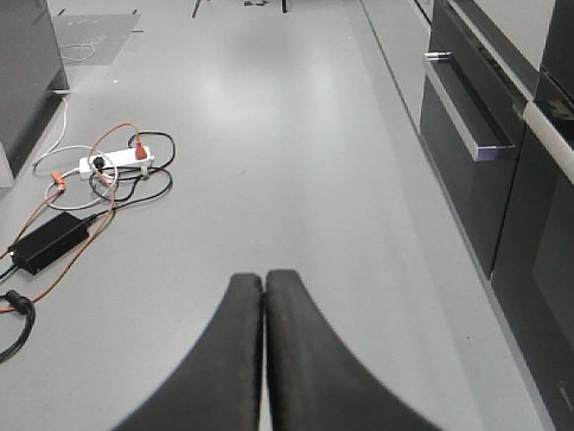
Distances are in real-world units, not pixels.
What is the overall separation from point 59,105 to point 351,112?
1.069 m

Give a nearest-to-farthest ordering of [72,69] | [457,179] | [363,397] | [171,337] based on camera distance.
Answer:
[363,397], [171,337], [457,179], [72,69]

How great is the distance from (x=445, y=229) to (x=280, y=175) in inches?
19.44

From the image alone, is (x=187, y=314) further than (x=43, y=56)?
No

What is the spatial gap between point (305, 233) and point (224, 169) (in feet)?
1.254

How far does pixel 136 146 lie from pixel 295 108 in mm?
590

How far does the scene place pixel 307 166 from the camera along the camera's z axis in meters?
1.764

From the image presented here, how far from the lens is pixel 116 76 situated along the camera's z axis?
7.523 ft

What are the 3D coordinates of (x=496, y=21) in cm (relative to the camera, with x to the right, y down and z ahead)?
(37.8, -35.0, 105.8)

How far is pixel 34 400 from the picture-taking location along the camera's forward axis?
1153mm

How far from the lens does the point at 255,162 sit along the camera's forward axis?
178.7 centimetres

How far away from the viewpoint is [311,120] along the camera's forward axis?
1.982 m

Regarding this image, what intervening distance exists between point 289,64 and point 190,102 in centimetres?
47.8

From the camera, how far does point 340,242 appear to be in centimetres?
149.2

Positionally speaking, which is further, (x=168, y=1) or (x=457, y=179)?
(x=168, y=1)

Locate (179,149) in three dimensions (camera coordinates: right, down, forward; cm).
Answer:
(-34.5, -21.3, 186.0)

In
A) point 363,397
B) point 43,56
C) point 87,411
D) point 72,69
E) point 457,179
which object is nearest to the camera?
point 363,397

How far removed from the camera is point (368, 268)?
1421 millimetres

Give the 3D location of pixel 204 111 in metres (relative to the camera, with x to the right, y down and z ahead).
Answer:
(-0.293, -0.371, 2.054)

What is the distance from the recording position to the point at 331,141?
6.146 ft

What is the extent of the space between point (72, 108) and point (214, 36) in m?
0.803

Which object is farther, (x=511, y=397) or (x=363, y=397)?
(x=511, y=397)

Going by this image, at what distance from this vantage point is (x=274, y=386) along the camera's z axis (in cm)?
10.1
